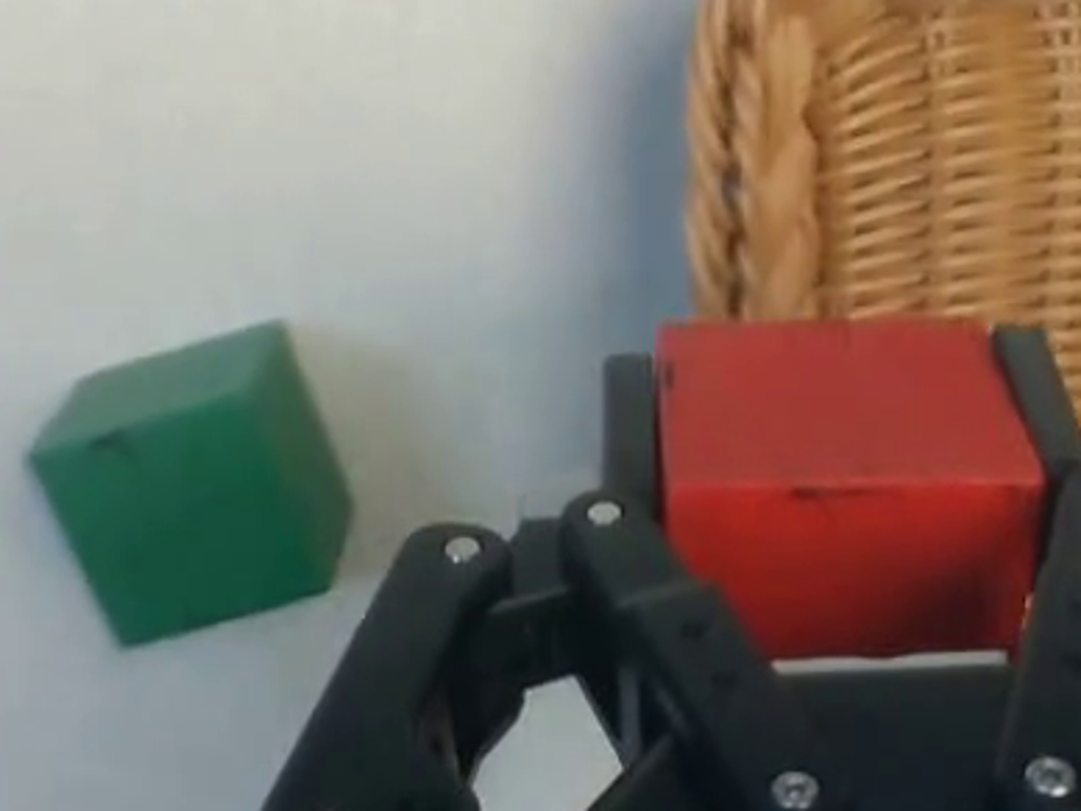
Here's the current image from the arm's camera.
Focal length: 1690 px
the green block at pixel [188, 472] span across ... 6.4 cm
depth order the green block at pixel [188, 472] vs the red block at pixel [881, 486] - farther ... the green block
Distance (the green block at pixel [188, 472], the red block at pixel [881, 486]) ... 20.6 cm
